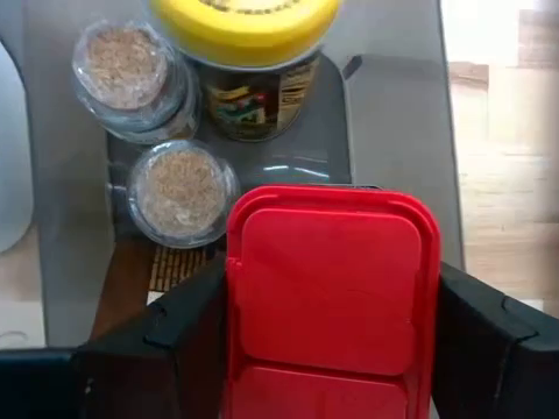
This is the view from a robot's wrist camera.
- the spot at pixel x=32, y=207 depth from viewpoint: 0.182 m
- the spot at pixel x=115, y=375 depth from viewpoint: 0.045 m
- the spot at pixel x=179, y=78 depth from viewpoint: 0.134 m
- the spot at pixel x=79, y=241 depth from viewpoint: 0.186 m
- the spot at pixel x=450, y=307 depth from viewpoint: 0.076 m
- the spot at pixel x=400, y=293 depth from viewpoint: 0.077 m
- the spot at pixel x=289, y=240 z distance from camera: 0.080 m
